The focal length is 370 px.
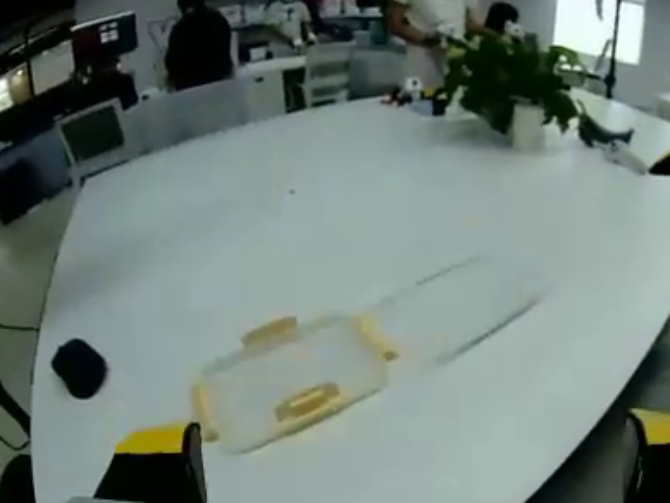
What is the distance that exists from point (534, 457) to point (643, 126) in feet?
4.982

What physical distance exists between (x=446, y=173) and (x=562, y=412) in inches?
20.70

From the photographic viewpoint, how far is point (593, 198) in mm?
567

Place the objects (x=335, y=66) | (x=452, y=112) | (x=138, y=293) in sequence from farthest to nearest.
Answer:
(x=335, y=66) > (x=452, y=112) > (x=138, y=293)

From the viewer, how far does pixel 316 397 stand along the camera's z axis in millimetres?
293

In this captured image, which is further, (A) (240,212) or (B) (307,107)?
(B) (307,107)

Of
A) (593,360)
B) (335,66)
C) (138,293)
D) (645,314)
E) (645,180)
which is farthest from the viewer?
(335,66)

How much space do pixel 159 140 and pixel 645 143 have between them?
161.5 cm

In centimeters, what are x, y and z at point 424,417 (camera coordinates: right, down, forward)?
(7.3, 14.7, 29.1)

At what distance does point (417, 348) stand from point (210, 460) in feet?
0.763

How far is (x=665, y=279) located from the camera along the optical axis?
14.37 inches

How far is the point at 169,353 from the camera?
1.260 ft

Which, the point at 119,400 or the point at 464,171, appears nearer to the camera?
the point at 119,400

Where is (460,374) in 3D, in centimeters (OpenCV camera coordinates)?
(11.7, 11.9, 32.1)

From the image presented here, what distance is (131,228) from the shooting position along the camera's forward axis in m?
0.644

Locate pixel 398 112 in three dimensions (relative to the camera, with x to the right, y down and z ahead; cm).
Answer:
(18.9, -44.1, 109.1)

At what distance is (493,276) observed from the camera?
1.401 ft

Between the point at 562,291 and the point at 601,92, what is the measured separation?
7.434 feet

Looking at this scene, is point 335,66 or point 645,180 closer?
point 645,180

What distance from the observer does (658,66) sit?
9.705ft

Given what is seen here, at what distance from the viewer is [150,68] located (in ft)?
11.856

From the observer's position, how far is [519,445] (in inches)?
9.78

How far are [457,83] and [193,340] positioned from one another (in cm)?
77.0
